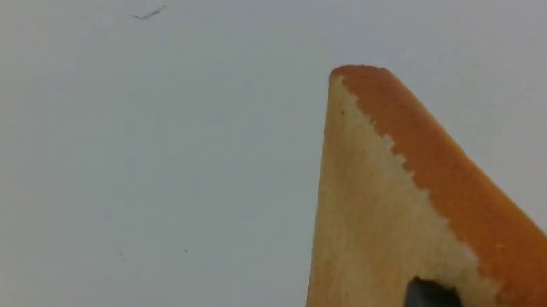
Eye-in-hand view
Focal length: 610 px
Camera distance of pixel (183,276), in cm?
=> 55cm
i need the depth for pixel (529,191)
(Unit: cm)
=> 67cm
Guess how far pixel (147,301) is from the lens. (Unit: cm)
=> 55cm
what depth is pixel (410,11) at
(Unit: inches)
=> 21in
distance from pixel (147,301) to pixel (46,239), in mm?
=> 111mm
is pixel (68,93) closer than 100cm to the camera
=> Yes
